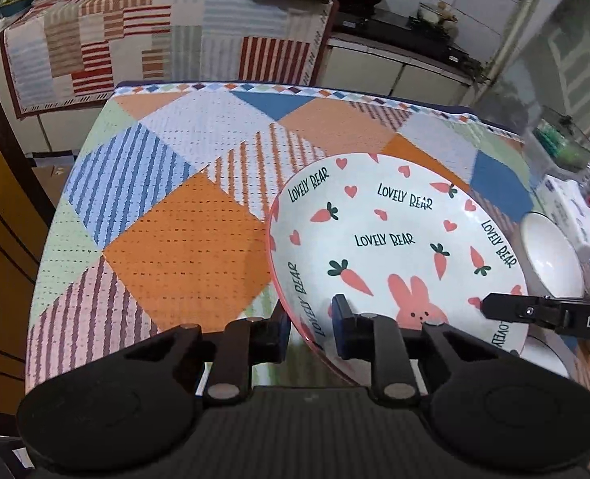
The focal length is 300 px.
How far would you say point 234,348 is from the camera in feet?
0.274

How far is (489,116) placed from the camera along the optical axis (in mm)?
973

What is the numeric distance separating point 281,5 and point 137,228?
97.1 centimetres

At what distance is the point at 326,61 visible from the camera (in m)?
1.019

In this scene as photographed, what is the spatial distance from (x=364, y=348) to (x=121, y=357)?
0.079m

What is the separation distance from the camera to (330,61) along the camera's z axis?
40.28 inches

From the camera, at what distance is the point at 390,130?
15.14 inches

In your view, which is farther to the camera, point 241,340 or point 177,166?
point 177,166

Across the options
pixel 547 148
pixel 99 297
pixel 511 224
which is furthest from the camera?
pixel 547 148

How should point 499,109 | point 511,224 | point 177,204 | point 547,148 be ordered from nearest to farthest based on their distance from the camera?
point 177,204
point 511,224
point 547,148
point 499,109

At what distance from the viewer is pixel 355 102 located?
408 millimetres

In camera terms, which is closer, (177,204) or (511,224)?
(177,204)

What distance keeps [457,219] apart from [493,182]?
22.4 centimetres

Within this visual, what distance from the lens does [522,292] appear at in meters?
0.177

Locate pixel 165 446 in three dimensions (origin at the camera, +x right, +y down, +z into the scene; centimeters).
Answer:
(-2.4, 3.7, 4.1)

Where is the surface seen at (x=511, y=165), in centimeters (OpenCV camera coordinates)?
(38.0, -13.1, 42.1)

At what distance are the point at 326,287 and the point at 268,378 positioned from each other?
78 mm

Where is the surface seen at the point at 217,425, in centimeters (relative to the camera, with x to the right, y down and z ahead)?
(-1.6, 3.7, 5.0)

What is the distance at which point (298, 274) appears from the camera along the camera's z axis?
17.5 centimetres

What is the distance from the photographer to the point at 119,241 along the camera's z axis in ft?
0.746

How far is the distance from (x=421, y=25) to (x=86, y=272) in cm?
153.1

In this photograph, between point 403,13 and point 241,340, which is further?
point 403,13

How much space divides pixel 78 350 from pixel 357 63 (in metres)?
1.232
